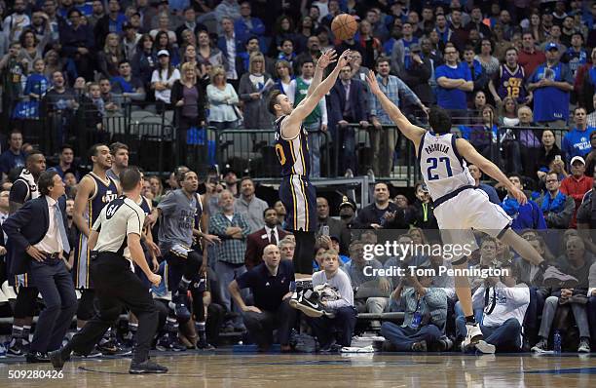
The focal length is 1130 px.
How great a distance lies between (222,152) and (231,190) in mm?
1283

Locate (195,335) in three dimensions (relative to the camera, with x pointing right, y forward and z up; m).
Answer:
(-1.44, 15.91, -1.99)

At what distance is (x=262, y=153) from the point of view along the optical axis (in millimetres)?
19500

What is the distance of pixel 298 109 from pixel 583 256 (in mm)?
4688

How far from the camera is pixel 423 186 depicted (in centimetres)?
1758

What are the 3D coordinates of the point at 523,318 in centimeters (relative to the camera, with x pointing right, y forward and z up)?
(296, 1484, -163)

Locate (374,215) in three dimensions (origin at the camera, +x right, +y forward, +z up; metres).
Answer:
(1.16, 17.22, -0.33)

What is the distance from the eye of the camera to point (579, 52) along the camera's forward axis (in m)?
22.6

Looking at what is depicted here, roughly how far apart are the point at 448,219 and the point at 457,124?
7878mm

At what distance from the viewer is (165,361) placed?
43.7 feet

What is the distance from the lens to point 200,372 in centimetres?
1172

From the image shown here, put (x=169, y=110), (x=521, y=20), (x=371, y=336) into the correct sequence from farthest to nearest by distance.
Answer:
(x=521, y=20) → (x=169, y=110) → (x=371, y=336)

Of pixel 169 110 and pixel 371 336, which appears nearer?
pixel 371 336

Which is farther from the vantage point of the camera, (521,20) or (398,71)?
(521,20)

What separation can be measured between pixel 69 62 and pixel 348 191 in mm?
6504

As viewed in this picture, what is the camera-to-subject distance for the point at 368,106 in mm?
19844

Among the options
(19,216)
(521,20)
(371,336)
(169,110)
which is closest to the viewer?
(19,216)

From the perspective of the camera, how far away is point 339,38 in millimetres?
15641

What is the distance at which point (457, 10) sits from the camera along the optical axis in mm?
24844

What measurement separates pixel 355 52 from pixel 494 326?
709 centimetres

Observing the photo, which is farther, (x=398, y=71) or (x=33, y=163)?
(x=398, y=71)

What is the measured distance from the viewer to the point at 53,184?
1330cm

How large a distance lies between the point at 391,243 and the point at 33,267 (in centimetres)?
576
